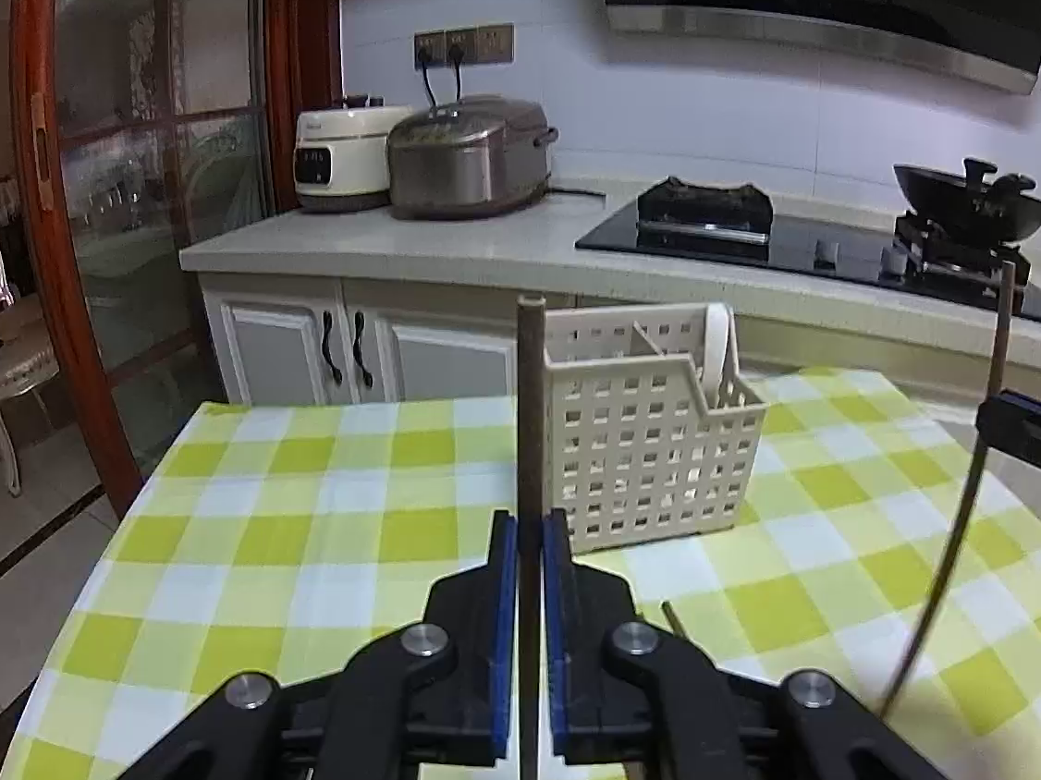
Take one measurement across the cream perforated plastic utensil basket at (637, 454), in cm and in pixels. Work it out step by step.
Actual size ≈ 16.2 cm
Opposite edges: (651, 306), (658, 538)
Size in pixels = √((658 - 651)² + (538 - 306)²) = 232 px
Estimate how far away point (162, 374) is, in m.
1.121
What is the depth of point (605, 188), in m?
1.189
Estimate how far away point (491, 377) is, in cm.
84.6
